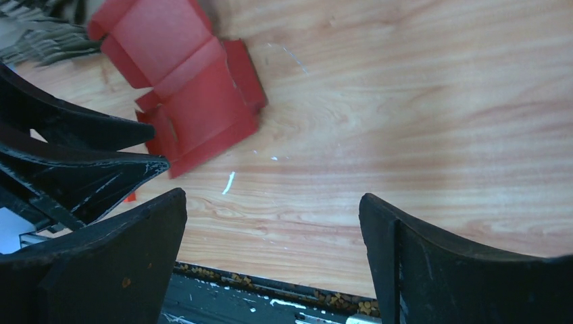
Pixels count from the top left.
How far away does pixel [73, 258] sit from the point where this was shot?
69 mm
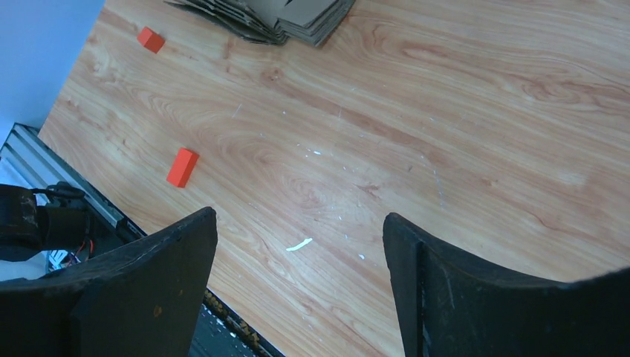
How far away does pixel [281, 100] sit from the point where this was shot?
400 mm
